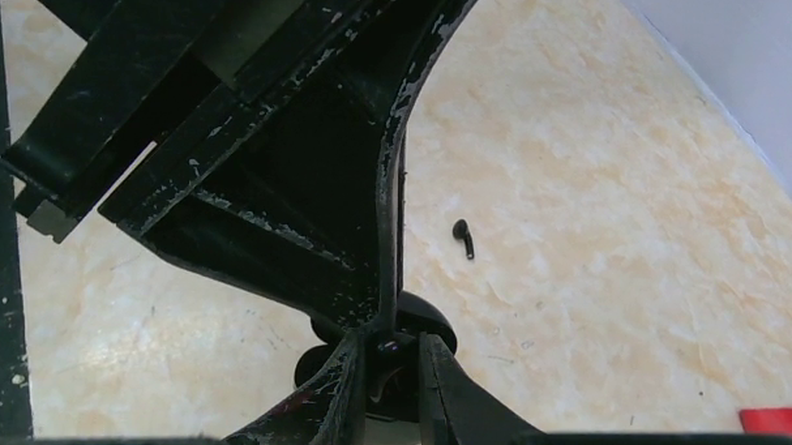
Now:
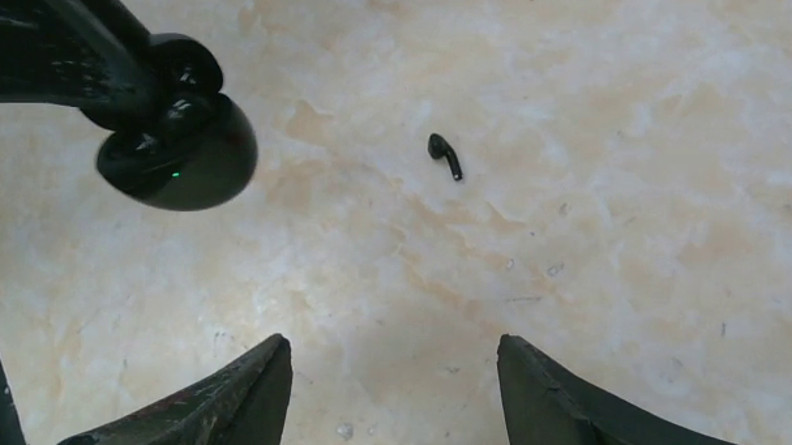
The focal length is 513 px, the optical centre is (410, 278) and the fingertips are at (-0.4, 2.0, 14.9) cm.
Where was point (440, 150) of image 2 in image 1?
[463, 233]
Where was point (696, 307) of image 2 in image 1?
[616, 399]
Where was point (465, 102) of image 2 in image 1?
[483, 206]
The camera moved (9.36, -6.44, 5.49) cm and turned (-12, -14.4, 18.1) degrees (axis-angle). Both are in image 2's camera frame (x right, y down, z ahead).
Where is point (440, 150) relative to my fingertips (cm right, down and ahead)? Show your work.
In image 1: (463, 233)
Lens distortion: small
With the camera's turn undone = (463, 233) rotated by (12, 14.4, -18.1) degrees = (567, 79)
Parallax in x = 567 - 440 = 127 px
Pixels from centre = 567 - 410 = 157 px
Depth = (focal length * move right - pixels from centre * move ahead) / parallax = (513 * 9.36 - 157 * 5.49) / 127 = (4801.68 - 861.93) / 127 = 3939.75 / 127 = 31.0 cm
Right of the camera = (x - centre x) * depth / focal length = (440 - 410) * 31.0 / 513 = 1.8 cm
Down from the camera = (y - centre y) * depth / focal length = (150 - 278) * 31.0 / 513 = -7.7 cm
Offset = (right, down, depth) - fingertips = (1.8, -7.7, 31.0) - (-0.4, 2.0, 14.9) = (2.2, -9.7, 16.1) cm
Is that point where the fingertips would close? no
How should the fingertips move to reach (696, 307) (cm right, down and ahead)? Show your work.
In image 1: (616, 399)
Lens distortion: small
With the camera's turn undone = (616, 399) rotated by (12, 14.4, -18.1) degrees = (795, 199)
Parallax in y = 199 - 307 = -108 px
Pixels from centre = 199 - 278 = -79 px
Depth = (focal length * move down - pixels from centre * move ahead) / parallax = (513 * (-6.44) - (-79) * 5.49) / (-108) = (-3303.72 - (-433.71)) / (-108) = -2870.01 / (-108) = 26.6 cm
Right of the camera ~ 15.0 cm
Down from the camera ~ 1.5 cm
Offset = (right, down, depth) - fingertips = (15.0, 1.5, 26.6) - (-0.4, 2.0, 14.9) = (15.4, -0.5, 11.7) cm
Is that point where the fingertips would close? no
